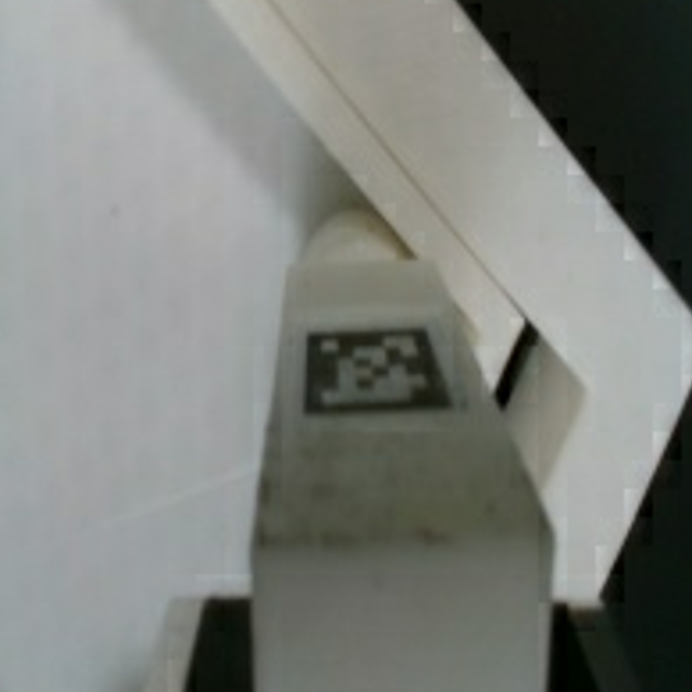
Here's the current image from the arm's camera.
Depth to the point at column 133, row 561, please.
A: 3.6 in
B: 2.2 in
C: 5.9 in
C
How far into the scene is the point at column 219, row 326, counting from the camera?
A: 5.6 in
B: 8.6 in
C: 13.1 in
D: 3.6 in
A
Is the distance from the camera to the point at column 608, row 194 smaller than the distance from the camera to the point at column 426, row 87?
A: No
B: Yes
A
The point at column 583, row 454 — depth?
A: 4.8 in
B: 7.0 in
A
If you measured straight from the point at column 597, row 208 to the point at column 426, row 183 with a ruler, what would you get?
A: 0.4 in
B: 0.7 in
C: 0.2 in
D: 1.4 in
D
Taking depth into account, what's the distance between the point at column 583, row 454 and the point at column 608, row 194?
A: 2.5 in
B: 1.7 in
B
